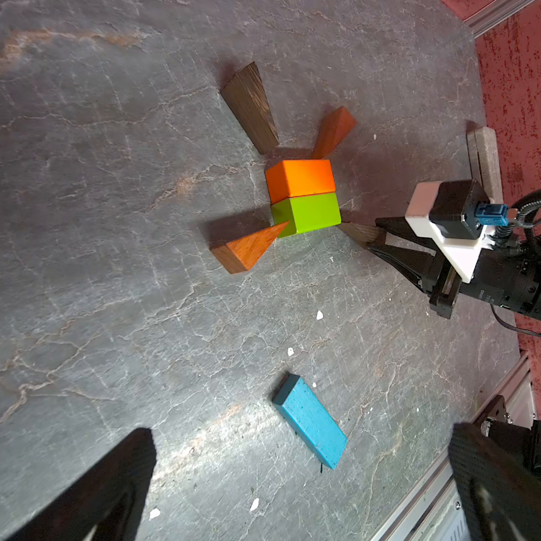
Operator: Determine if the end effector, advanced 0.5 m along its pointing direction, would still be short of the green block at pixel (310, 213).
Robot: No.
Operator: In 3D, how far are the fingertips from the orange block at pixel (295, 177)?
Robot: About 213 mm from the orange block at pixel (295, 177).
